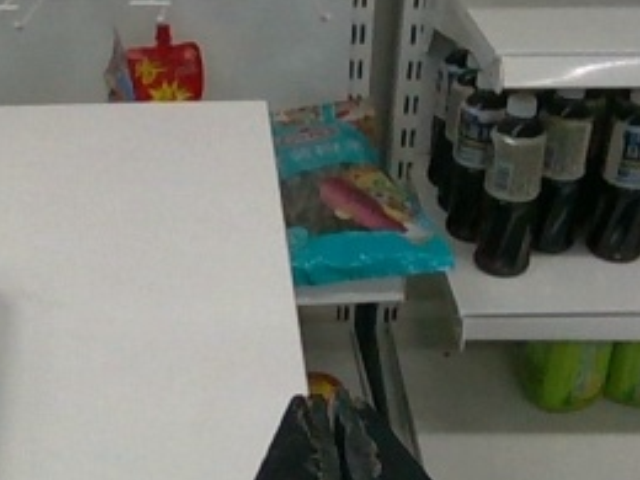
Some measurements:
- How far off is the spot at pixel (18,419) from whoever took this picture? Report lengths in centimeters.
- Maybe 47.3 cm.
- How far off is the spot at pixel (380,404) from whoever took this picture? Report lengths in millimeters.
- Approximately 1313 mm.
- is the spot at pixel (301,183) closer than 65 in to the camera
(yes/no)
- yes
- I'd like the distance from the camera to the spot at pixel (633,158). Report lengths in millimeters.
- Somewhere near 1101 mm.
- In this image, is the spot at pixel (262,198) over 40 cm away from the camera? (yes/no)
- yes
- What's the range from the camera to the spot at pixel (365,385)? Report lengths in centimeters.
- Approximately 132.8 cm.
